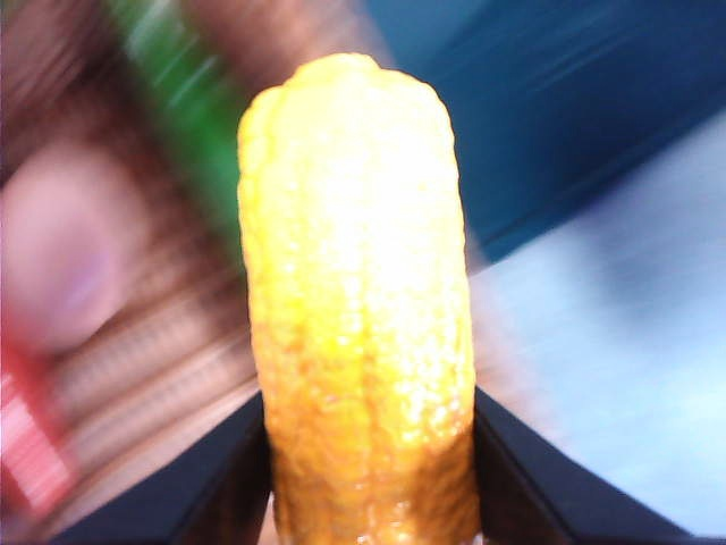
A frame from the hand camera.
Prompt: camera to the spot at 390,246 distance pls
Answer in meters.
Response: 0.09 meters

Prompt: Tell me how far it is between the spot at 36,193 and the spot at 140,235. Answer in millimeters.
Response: 46 millimeters

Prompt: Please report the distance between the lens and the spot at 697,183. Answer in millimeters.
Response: 303 millimeters

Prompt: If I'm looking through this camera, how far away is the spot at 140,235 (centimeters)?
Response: 21 centimeters

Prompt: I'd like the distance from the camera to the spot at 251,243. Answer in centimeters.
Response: 9 centimeters

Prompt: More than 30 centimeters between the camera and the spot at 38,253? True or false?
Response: False

